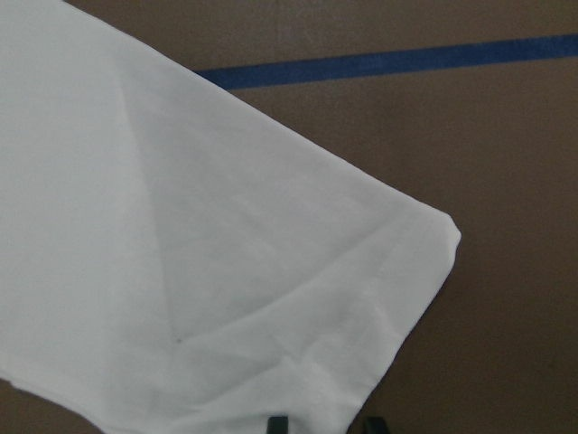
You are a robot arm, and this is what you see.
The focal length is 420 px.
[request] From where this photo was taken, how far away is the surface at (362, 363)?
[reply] 15.7 cm
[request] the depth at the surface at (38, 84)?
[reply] 18.0 cm
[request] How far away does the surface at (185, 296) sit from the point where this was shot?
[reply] 16.3 cm
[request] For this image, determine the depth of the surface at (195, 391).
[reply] 15.7 cm
